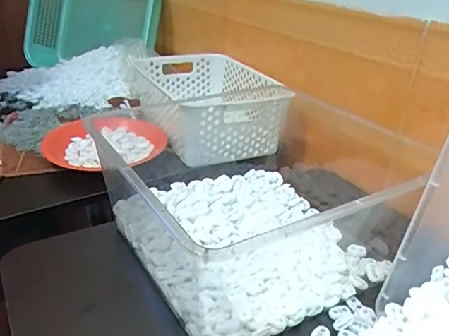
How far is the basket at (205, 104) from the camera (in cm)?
82.1
